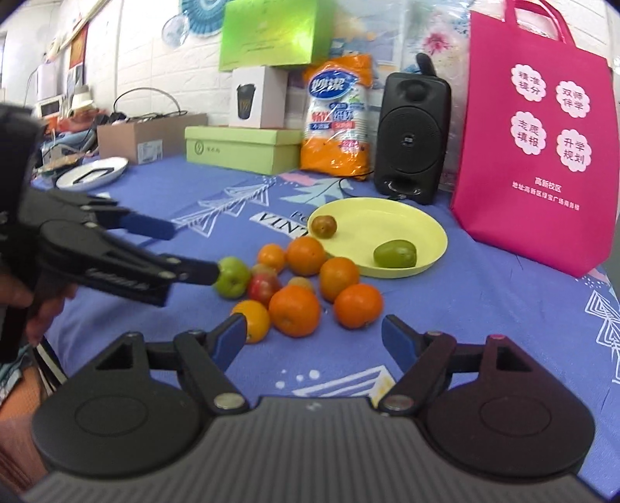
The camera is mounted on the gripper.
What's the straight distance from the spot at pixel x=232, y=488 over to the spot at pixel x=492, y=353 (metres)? 0.077 m
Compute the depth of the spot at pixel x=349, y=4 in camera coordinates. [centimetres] 47.1 cm
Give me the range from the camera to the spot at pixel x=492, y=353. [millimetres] 70 mm
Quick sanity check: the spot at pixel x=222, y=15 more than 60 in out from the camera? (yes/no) no
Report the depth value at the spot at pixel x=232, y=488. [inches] 1.2 in
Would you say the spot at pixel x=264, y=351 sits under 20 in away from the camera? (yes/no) yes
